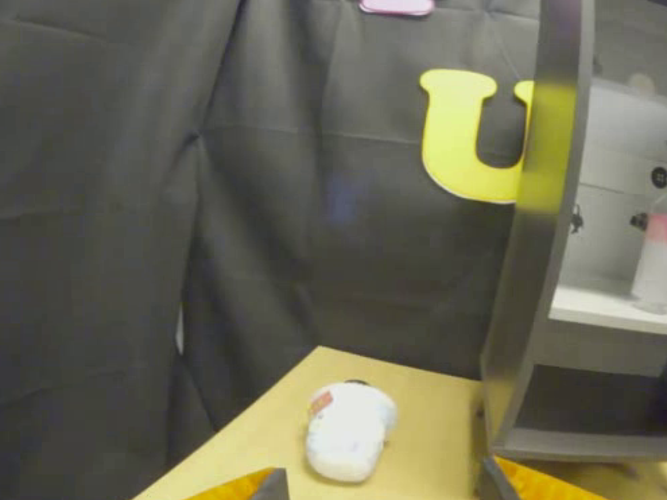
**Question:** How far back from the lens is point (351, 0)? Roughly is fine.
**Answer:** It's roughly 93 cm from the lens.

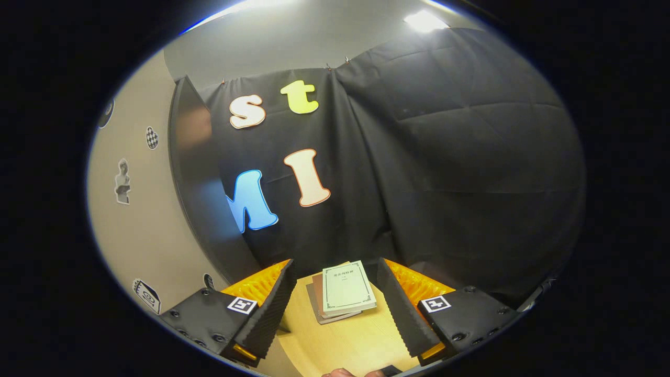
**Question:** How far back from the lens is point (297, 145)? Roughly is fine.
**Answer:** It's roughly 83 cm from the lens.

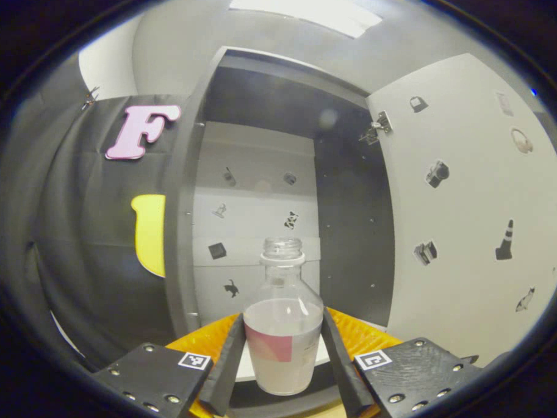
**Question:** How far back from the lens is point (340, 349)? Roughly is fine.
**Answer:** It's roughly 7 cm from the lens.

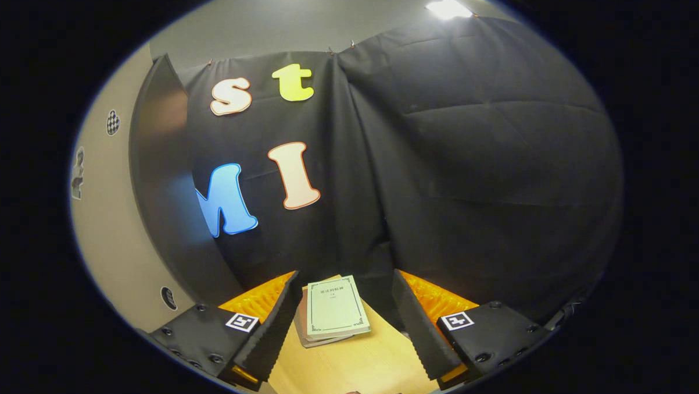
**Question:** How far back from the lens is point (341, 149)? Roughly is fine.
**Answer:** It's roughly 84 cm from the lens.

